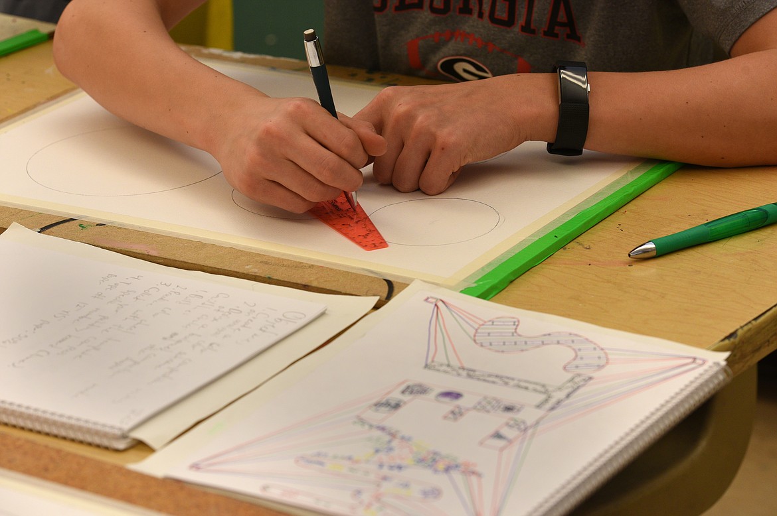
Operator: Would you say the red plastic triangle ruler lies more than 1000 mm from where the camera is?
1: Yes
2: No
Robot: 2
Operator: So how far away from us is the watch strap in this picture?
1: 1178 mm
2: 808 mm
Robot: 2
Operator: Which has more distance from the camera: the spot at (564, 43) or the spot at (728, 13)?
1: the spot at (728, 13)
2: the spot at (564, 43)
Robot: 2
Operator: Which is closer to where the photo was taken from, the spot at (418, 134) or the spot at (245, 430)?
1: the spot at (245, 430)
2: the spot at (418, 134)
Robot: 1
